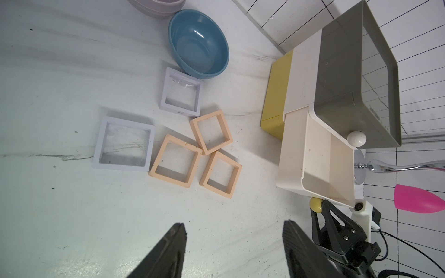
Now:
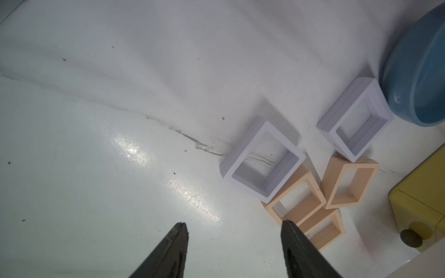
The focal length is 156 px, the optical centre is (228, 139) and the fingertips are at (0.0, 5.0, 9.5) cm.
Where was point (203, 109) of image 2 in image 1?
[54, 132]
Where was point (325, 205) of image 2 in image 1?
[203, 152]
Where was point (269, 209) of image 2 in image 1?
[154, 174]
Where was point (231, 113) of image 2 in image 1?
[81, 126]
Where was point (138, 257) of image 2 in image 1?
out of view
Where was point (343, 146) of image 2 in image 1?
[184, 110]
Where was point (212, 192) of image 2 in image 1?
[101, 189]
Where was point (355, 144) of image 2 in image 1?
[196, 106]
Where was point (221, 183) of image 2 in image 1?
[105, 178]
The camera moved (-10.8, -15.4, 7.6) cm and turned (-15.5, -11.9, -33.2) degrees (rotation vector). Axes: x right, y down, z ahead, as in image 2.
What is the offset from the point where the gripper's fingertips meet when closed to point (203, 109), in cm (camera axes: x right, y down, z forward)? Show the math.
In image 1: (54, 132)
Lens distortion: small
With the camera's turn undone = (54, 132) rotated by (15.5, 11.9, 33.2) degrees = (137, 13)
Parallax in y = 13 - 109 = -96 px
Pixels from centre = 13 - 139 = -126 px
Depth = (focal length * move down - pixels from centre * move ahead) / parallax = (156 * (-15.4) - (-126) * 7.6) / (-96) = (-2402.4 - (-957.6)) / (-96) = -1444.8 / (-96) = 15.0 cm
Right of the camera ~ -2.5 cm
Down from the camera ~ -2.7 cm
Offset = (right, down, depth) - fingertips = (-2.5, -2.7, 15.0) - (0.0, 5.0, 9.5) = (-2.5, -7.7, 5.5) cm
Would closing now pinch that exact spot? no
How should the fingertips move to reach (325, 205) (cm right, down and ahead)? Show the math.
In image 1: (203, 152)
Lens distortion: small
With the camera's turn undone = (203, 152) rotated by (15.5, 11.9, 33.2) degrees = (243, 105)
Parallax in y = 105 - 205 = -100 px
Pixels from centre = 105 - 139 = -34 px
Depth = (focal length * move down - pixels from centre * move ahead) / parallax = (156 * (-15.4) - (-34) * 7.6) / (-100) = (-2402.4 - (-258.4)) / (-100) = -2144 / (-100) = 21.4 cm
Right of the camera ~ 13.2 cm
Down from the camera ~ 8.5 cm
Offset = (right, down, depth) - fingertips = (13.2, 8.5, 21.4) - (0.0, 5.0, 9.5) = (13.2, 3.5, 11.9) cm
Would closing now pinch that exact spot? no
